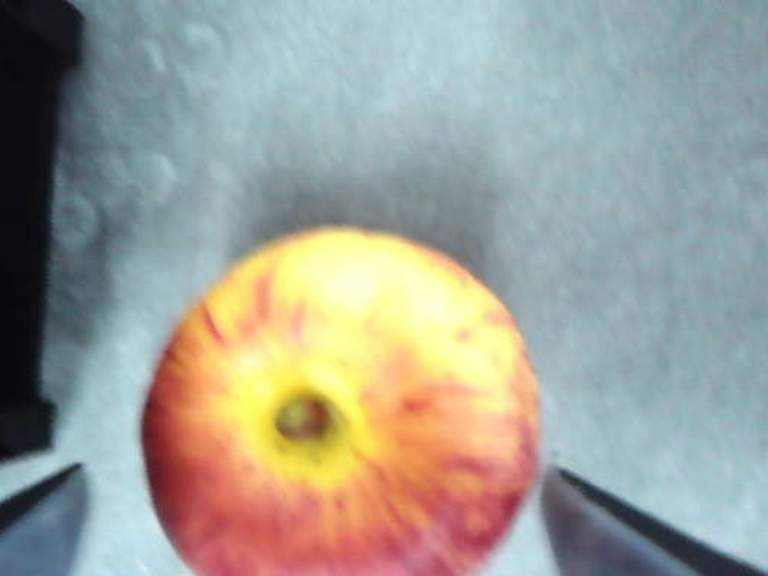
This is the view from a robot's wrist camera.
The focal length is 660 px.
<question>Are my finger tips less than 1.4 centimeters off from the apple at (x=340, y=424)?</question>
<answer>No</answer>
